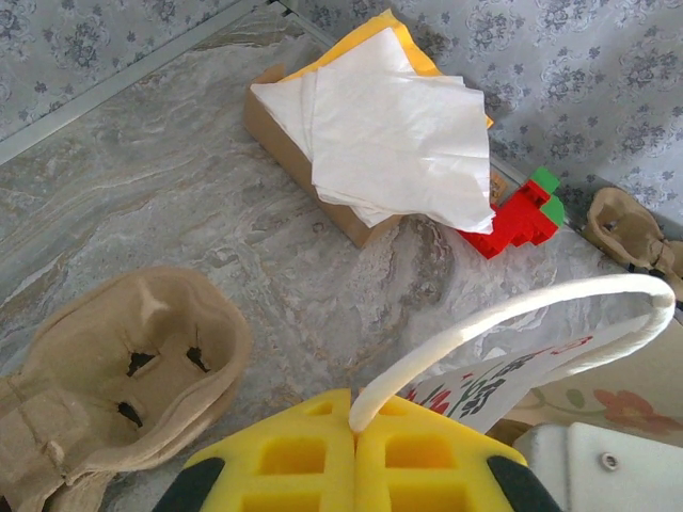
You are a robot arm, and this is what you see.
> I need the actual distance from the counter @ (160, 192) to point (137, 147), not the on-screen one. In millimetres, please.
60 mm
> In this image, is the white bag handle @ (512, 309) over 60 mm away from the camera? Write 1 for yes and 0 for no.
1
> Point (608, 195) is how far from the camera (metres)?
0.567 m
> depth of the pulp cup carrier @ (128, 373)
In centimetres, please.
25.5 cm
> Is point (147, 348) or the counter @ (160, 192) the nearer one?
point (147, 348)
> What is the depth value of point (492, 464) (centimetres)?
6.1 cm
